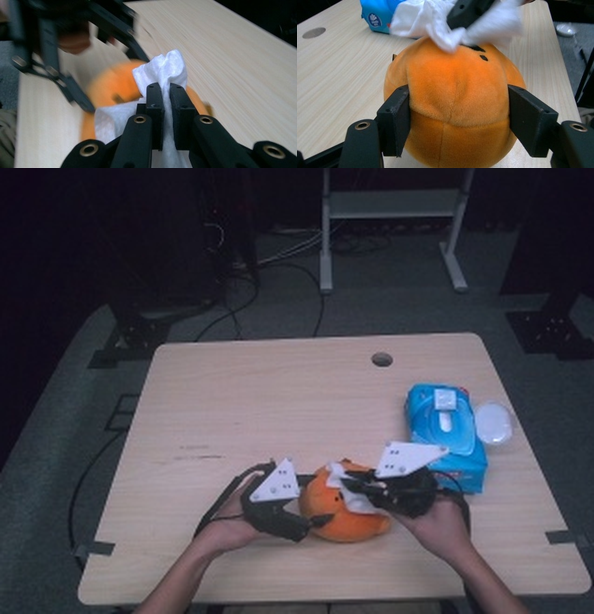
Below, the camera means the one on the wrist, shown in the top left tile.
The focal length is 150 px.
Quick one: depth of the white tissue at pixel x=165, y=70? -> 11.4 centimetres
Need to know if the point at x=232, y=19 is further from the camera than the point at x=76, y=75. -> yep
How far away does the point at x=109, y=53 sit from the point where this was shot? -> 30.7 centimetres
